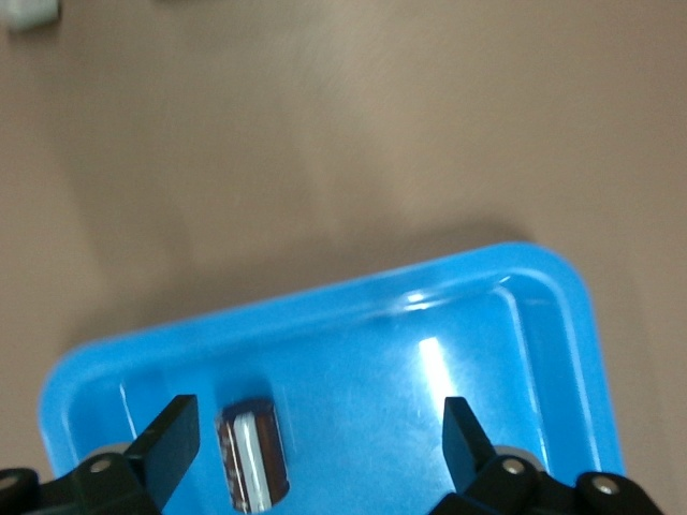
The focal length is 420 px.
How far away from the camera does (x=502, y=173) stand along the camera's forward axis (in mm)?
214

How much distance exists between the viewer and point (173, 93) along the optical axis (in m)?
0.210

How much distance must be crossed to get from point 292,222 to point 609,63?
0.181 metres

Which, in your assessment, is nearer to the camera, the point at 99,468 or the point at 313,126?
the point at 99,468

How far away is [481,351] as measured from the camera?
0.722 feet

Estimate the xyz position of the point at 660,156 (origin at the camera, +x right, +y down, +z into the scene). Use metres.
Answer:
(0.163, -0.055, 0.214)

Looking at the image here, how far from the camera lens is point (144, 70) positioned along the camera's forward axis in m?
0.209

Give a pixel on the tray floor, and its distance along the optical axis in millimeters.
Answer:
[360,402], 223 millimeters

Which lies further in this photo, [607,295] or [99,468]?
[607,295]

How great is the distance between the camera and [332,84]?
210mm

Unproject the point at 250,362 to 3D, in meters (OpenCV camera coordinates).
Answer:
(-0.051, 0.053, 0.220)

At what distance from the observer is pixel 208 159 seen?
213 millimetres

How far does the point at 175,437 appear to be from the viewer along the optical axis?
13.1cm

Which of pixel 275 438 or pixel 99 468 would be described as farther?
pixel 275 438

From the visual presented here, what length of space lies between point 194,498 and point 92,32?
25.1 cm

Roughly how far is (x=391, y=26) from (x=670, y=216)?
17.6 cm

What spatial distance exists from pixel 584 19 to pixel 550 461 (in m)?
0.233

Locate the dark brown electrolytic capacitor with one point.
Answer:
(253, 450)

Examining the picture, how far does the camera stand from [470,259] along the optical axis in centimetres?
18.4
